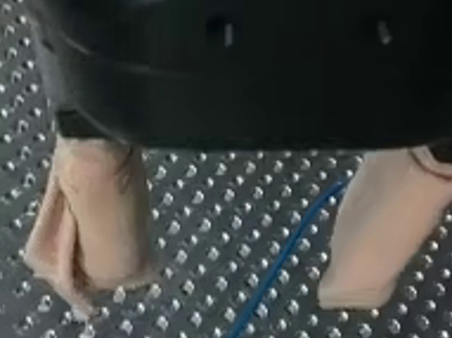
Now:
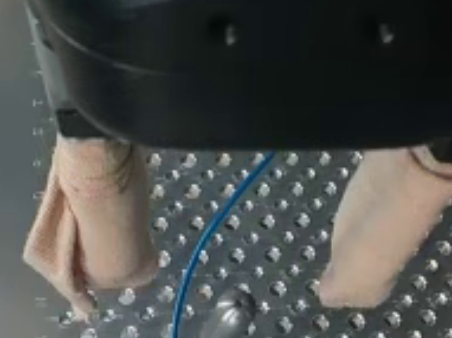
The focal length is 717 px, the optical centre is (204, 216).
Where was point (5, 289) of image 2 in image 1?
out of view
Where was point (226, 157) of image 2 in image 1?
[189, 284]
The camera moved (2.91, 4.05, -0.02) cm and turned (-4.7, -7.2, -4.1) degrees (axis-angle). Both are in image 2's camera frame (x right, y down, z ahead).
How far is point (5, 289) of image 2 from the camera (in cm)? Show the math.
Match in image 1: out of view, so can't triangulate
Depth by eye: about 35.9 cm
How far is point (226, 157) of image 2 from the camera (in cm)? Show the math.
Match in image 1: (189, 284)
Lens distortion: small
Without the rotation = (189, 284) rotated by (4.7, 7.2, 4.1) degrees = (276, 227)
Disparity in y = 227 - 157 = 70 px
Pixels from centre = 227 - 216 = 11 px
Depth = (focal length * move down - pixels from centre * move ahead) / disparity = (717 * 4.05 - 11 * (-0.02)) / 70 = (2903.85 - (-0.22)) / 70 = 2904.07 / 70 = 41.5 cm
